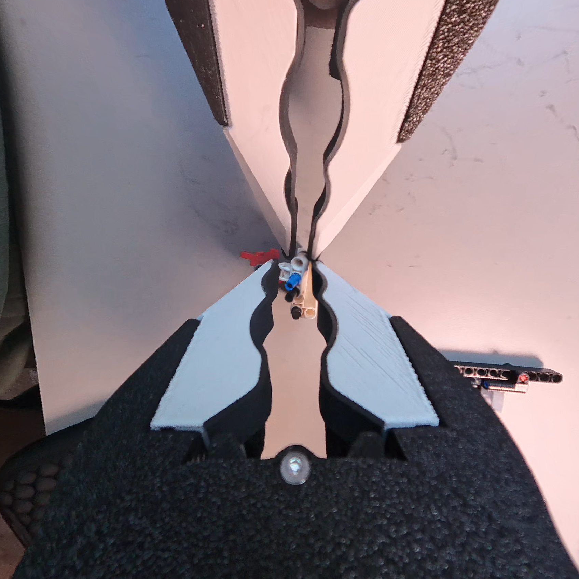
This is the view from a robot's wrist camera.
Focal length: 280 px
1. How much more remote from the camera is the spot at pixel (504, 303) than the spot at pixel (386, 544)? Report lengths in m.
0.137 m.
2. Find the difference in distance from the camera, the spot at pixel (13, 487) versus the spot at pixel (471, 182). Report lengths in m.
0.054 m.
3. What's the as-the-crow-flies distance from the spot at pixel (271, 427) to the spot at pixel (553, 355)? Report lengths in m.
0.207 m.
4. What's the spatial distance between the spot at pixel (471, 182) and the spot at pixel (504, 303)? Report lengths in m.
0.082 m.
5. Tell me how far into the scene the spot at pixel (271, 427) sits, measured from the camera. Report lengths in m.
0.214 m.
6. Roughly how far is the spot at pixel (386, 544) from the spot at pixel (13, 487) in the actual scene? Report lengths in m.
0.314 m.
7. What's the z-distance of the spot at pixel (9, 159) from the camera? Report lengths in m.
0.187 m.
